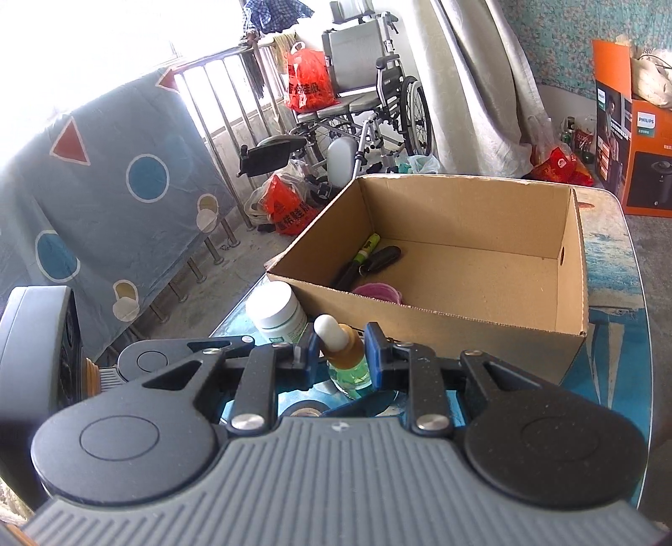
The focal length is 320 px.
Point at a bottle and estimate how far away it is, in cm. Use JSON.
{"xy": [341, 344], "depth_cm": 13.3}
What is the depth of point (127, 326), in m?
1.141
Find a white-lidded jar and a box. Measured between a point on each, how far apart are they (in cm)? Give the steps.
White-lidded jar: pixel (274, 310), depth ≈ 30.4 cm
Box: pixel (488, 274), depth ≈ 39.8 cm
Gap across the image ≈ 26.9 cm
Depth gap = 39.8 − 30.4 = 9.4 cm
Total distance = √(gap across the image² + depth gap²) = √(26.9² + 9.4²) = 28.5 cm
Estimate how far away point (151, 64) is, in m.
1.262
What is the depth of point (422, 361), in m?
0.086
